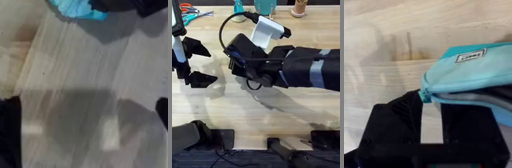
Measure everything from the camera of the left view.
Where along the depth axis is the point at (64, 64), counting from the camera? Use inches. A rough figure will do.
=> 12 in.
How far is the point at (90, 3) located from the point at (64, 64)? Use inches. A rough figure will do.
=> 3 in.
Are the camera and the point at (127, 155) separated by more than 20 in? (yes/no)
=> No.
Give an estimate of the distance between the point at (101, 166) and the point at (78, 160). Use inches. A rough figure will do.
=> 1 in.
